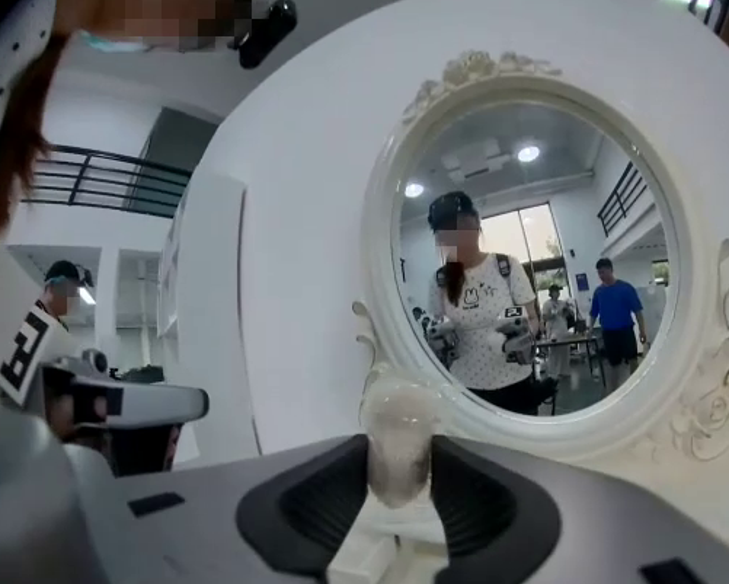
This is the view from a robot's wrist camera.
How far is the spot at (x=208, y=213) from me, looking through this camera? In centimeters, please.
86.2 cm.
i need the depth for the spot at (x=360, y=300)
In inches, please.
Somewhere near 15.4 in.
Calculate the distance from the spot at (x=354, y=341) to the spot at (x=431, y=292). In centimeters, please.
Around 20.8 cm, point to point.
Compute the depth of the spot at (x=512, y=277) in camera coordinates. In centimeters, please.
That's 28.0 cm.
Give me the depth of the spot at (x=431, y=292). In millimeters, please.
Its depth is about 347 mm.
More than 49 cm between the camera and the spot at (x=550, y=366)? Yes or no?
No
